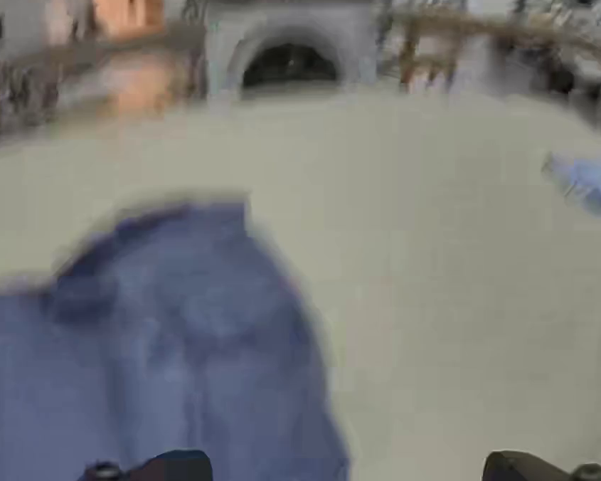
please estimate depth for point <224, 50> approximately 125.2 centimetres
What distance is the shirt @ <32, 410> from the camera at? approximately 22.2 centimetres
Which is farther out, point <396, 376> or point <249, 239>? point <249, 239>
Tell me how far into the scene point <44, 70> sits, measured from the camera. approximately 131.7 centimetres
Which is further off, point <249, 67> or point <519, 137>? point <249, 67>
